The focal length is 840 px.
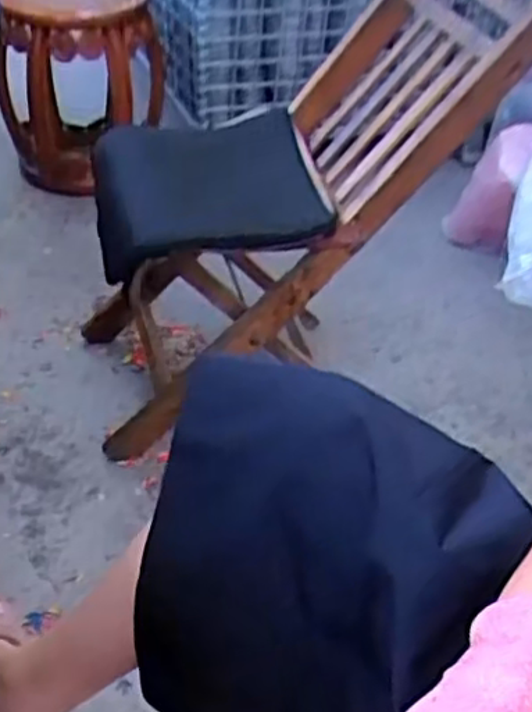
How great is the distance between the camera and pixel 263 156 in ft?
4.233

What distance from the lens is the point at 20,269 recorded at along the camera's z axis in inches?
63.62

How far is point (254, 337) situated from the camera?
3.859 feet

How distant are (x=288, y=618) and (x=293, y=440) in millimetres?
122

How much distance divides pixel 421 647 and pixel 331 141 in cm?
92.8

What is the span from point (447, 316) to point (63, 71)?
2.806 feet

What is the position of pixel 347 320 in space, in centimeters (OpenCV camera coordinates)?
(14.8, -6.1, 157.9)

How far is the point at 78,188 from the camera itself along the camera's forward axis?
186.3 centimetres

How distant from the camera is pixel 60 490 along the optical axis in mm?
1191

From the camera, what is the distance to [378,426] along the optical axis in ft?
1.837

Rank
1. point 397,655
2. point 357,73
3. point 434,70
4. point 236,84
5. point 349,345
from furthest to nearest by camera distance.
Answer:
point 236,84 > point 349,345 > point 357,73 > point 434,70 > point 397,655

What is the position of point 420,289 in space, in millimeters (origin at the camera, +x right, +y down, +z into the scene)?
(292, -121, 1665)

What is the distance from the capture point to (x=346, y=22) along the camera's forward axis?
1.811 metres

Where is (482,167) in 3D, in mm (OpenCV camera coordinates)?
(413, -355, 1717)

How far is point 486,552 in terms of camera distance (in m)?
0.485

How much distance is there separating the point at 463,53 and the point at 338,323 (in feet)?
1.830

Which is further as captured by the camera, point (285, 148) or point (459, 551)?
point (285, 148)

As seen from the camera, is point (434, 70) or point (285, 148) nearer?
point (434, 70)

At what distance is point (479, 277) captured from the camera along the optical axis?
1705 millimetres

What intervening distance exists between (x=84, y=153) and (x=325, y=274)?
93.8 centimetres

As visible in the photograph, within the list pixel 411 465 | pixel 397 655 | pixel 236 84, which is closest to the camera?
pixel 397 655

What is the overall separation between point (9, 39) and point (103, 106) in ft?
0.881
